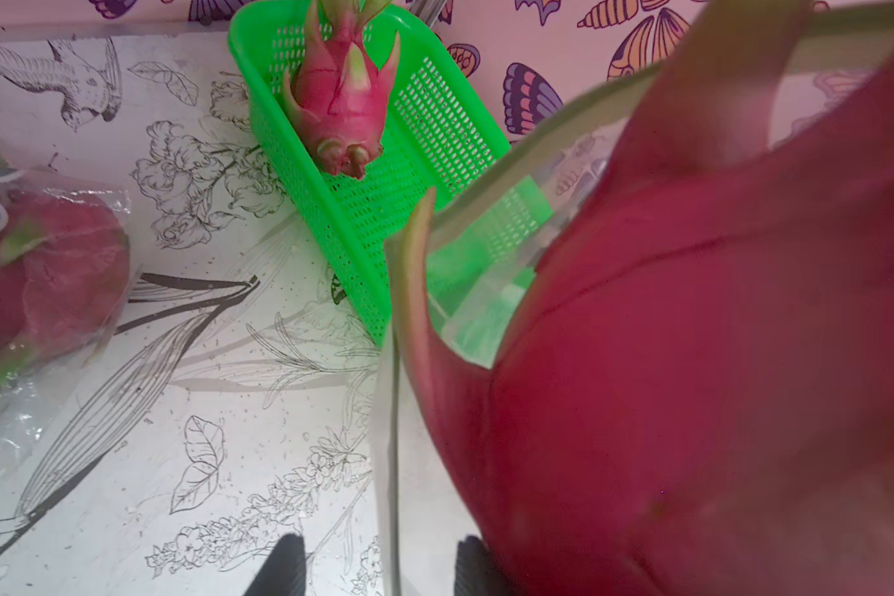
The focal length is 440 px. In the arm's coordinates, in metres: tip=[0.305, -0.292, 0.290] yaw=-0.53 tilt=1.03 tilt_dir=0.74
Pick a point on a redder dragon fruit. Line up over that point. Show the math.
Redder dragon fruit: at (337, 94)
Spot straight below the gripper: (216, 562)
Offset right in the image ≈ 0.033 m
Offset up in the image ≈ 0.365 m
Image right, in the arm's axes = (cos(yaw), sin(yaw)) = (cos(-0.53), sin(-0.53)) = (0.863, -0.506)
Image up, in the arm's axes = (-sin(yaw), cos(yaw)) = (0.506, 0.863)
Move = offset right × image right + offset up × image up = 0.033 × (0.863, -0.506) + 0.365 × (0.506, 0.863) = (0.213, 0.298) m
Goal = tip + move = (0.305, -0.292) + (0.213, 0.298) = (0.518, 0.006) m
Length of the move = √(0.213² + 0.298²) = 0.366 m
Lined up before moving (within 0.02 m)? 0.366 ≥ 0.02, so no
